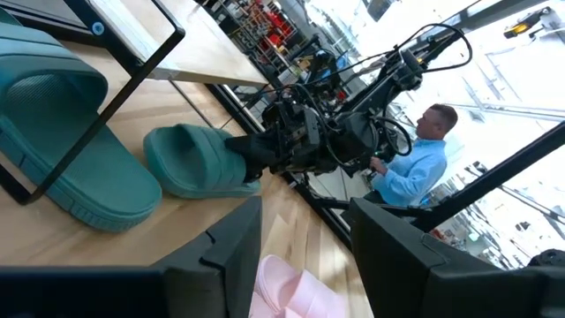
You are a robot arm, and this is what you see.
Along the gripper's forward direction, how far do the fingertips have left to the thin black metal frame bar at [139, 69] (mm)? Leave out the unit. 84
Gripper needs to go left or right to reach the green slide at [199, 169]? left
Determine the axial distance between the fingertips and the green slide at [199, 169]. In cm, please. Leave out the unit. 21.3
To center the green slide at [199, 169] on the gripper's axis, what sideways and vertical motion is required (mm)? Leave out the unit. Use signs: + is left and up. (+111, -67)
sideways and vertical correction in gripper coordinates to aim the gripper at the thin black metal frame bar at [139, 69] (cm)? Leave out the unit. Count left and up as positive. (+9.9, +4.9)
